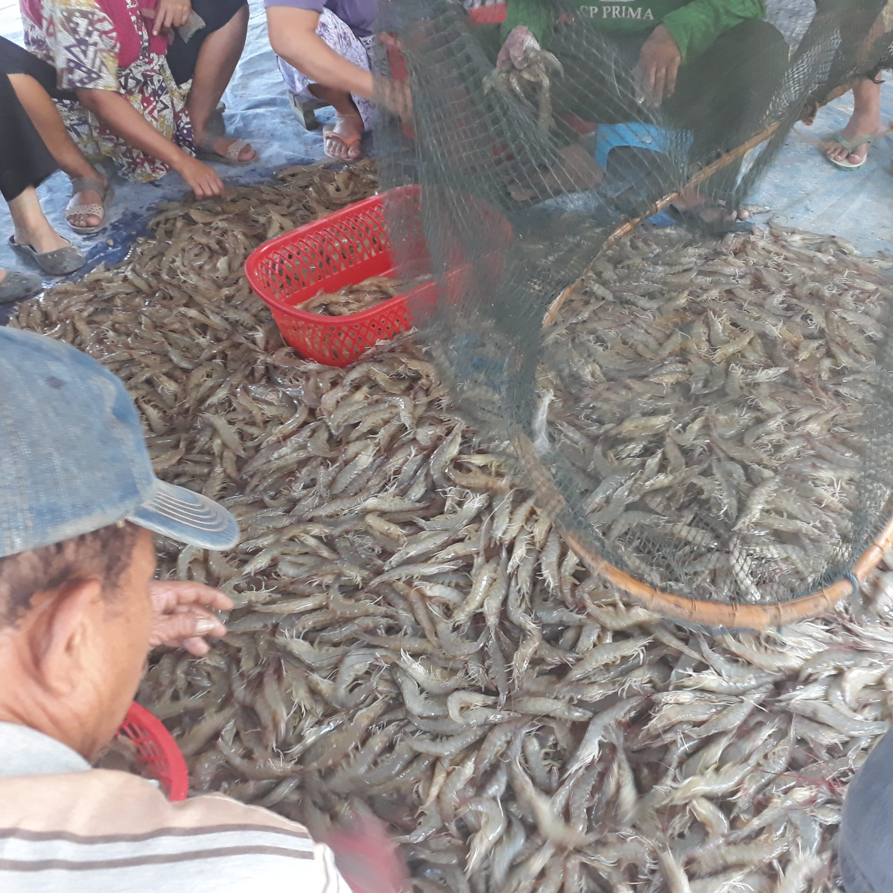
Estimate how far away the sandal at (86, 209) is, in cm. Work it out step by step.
Edges: (86, 177), (86, 235)
True span ~ 14.2 cm
Apparent span = 235 - 177 = 58 px
Focal length ~ 980 px
Depth = focal length * true span / apparent span = 980 * 14.2 / 58 = 239.9 cm
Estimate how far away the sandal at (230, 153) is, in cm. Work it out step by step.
Edges: (195, 148), (258, 153)
True span ~ 16.8 cm
Apparent span = sqrt((258 - 195)**2 + (153 - 148)**2) = 63 px
Depth = focal length * true span / apparent span = 980 * 16.8 / 63 = 261.3 cm
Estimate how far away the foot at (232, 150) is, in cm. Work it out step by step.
Edges: (195, 148), (258, 154)
True span ~ 16.7 cm
Apparent span = sqrt((258 - 195)**2 + (154 - 148)**2) = 63 px
Depth = focal length * true span / apparent span = 980 * 16.7 / 63 = 259.8 cm
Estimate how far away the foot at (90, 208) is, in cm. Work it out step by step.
Edges: (94, 178), (81, 234)
True span ~ 14.2 cm
Apparent span = sqrt((94 - 81)**2 + (234 - 178)**2) = 57 px
Depth = focal length * true span / apparent span = 980 * 14.2 / 57 = 244.1 cm
